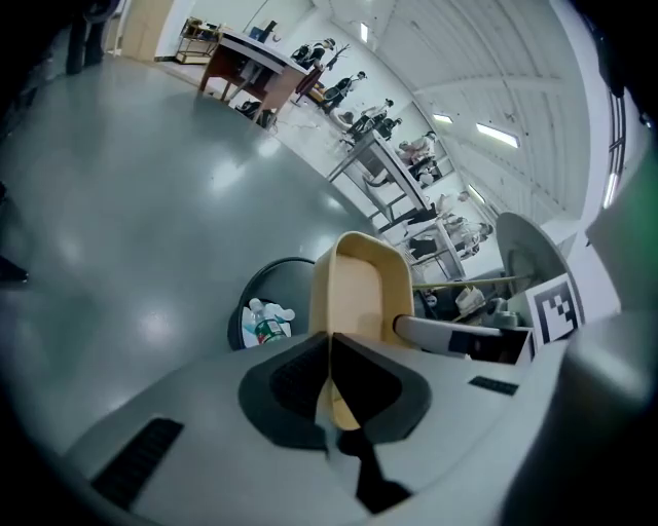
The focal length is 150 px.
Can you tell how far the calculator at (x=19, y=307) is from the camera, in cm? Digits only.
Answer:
not in the image
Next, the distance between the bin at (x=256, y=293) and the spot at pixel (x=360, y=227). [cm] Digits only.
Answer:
86.0
